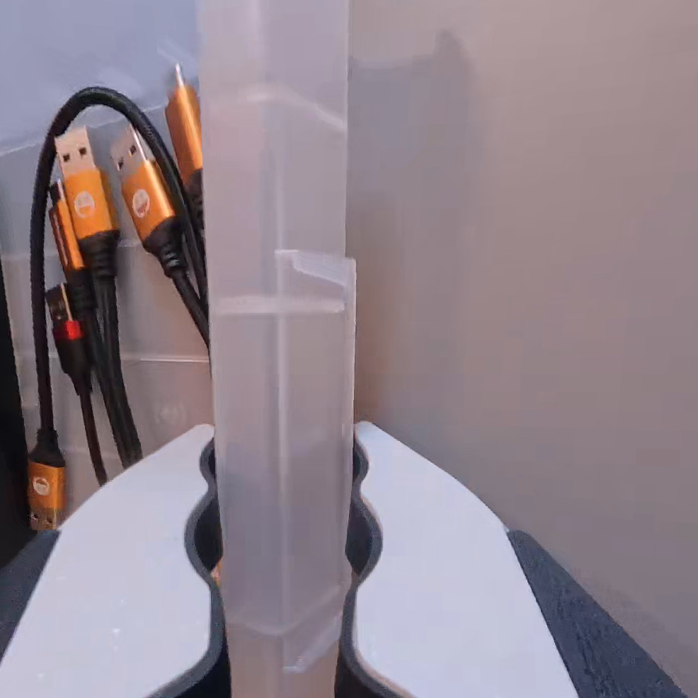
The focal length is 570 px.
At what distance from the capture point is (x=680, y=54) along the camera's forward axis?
0.386 ft

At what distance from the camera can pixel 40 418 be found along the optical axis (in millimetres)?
192

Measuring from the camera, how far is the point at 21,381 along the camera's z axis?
19.4cm

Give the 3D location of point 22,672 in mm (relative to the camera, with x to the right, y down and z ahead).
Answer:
(-40, 39, 59)

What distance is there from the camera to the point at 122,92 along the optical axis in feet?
0.529

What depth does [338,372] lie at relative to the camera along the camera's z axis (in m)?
0.116

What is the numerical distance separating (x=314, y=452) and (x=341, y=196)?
48mm

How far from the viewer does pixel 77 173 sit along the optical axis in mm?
162

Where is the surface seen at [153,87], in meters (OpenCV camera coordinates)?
(-0.051, -0.063, 0.157)

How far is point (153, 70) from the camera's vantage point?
15.2 centimetres

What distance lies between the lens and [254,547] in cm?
10.5

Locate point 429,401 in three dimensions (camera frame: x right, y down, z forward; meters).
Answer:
(0.018, 0.014, 0.138)

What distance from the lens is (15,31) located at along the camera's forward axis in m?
0.144
